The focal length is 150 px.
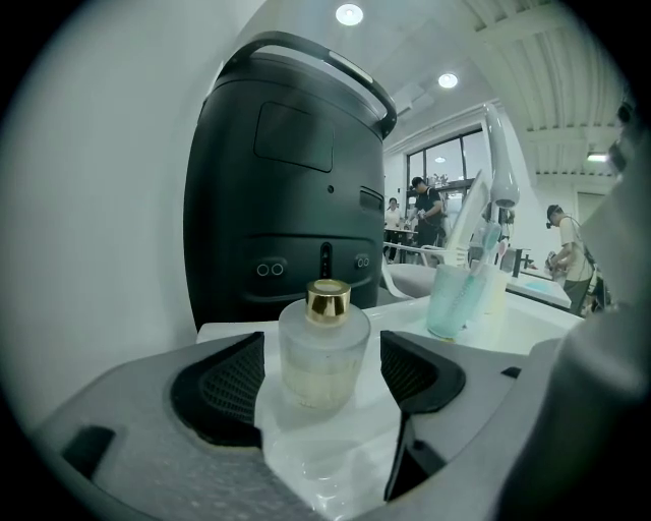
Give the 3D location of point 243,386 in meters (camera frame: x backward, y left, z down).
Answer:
(-0.061, 0.043, 0.068)

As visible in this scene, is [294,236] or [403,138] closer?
[294,236]

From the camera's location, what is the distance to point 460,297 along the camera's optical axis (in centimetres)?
16.2

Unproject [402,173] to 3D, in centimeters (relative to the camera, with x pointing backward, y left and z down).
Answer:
(-567.3, -327.8, -359.8)

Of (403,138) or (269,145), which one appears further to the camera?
(403,138)

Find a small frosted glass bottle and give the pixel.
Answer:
[322, 351]

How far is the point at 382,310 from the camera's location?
0.220 metres

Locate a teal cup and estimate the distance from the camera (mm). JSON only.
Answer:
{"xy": [455, 295], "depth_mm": 165}

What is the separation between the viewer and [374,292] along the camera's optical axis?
450 mm

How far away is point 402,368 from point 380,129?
0.585 m

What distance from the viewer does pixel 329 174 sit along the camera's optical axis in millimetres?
288

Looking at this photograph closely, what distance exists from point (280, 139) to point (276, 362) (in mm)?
325

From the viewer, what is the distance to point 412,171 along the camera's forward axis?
18.178 feet

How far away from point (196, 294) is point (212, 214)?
13.1cm

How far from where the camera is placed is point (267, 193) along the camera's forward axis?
0.235m

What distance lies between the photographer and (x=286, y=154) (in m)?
0.237

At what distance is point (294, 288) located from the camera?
0.281 meters

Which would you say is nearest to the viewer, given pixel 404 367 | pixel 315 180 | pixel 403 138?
pixel 404 367

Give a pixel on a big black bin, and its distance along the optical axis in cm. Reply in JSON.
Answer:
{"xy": [290, 182], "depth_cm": 25.1}

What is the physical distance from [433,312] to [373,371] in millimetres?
132
